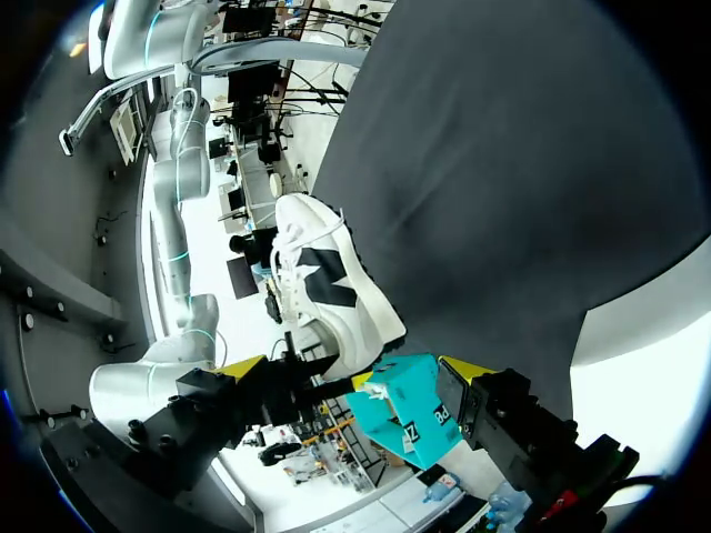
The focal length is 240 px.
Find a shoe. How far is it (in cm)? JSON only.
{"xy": [324, 283], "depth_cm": 29.2}
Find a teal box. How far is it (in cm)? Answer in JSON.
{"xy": [408, 421], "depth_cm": 45.2}
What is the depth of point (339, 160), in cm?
64.3
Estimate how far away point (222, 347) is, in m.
2.818
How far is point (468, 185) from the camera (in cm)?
33.6
